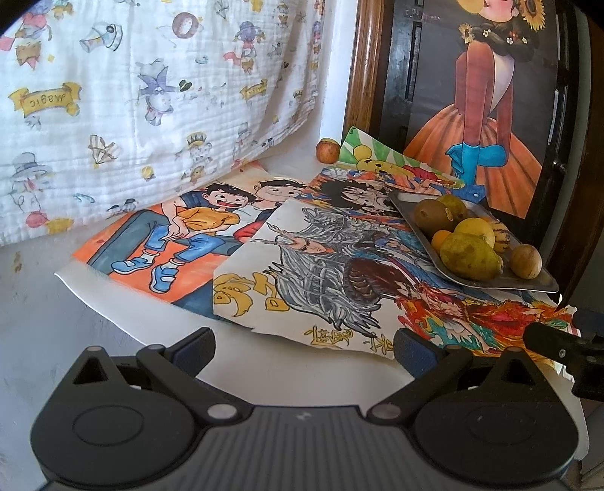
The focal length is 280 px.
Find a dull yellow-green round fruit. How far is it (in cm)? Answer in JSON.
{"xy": [475, 226], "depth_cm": 29.5}
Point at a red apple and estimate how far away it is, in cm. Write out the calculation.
Pixel: (328, 148)
Opposite edges: (315, 149), (339, 152)
Size in pixels = √((339 - 315)² + (152 - 149)²) = 24 px
True size ≈ 6.2 cm
Depth = focal length × true size / size in pixels = 280 × 6.2 / 24 = 72.3 cm
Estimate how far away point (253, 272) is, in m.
0.236
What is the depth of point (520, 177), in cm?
83.4
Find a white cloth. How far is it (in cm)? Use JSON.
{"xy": [128, 104], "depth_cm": 20.4}
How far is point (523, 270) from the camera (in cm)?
28.2
